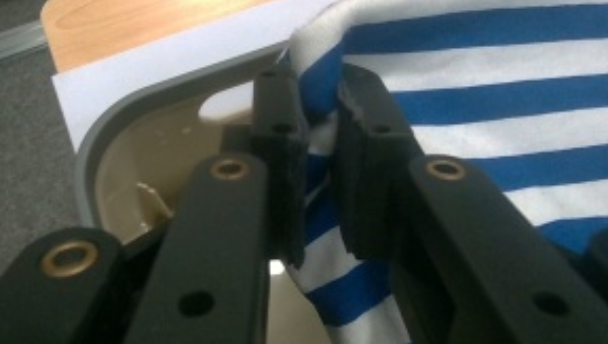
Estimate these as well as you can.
What depth does the camera see pixel column 123, row 83 at?
Answer: 285 mm
Pixel column 41, row 148 — depth?
Answer: 1027 mm
how far is it pixel column 41, row 148 to pixel column 381, row 237
Answer: 1125 mm
